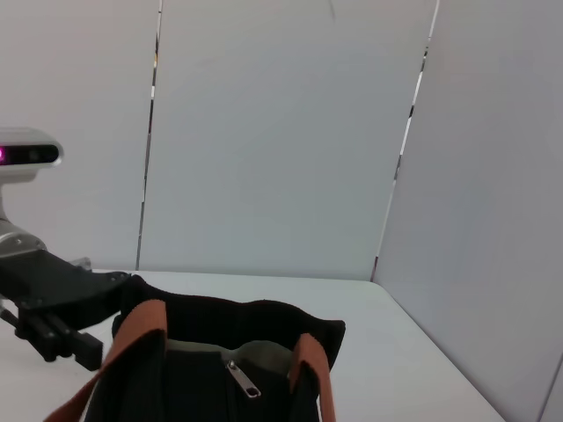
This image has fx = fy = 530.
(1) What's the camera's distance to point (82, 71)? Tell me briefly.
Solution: Around 71.4 centimetres.
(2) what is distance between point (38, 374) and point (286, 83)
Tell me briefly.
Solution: approx 49.8 centimetres
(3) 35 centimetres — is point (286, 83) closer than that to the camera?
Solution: no
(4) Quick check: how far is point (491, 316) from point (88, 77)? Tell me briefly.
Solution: About 60.4 centimetres apart.
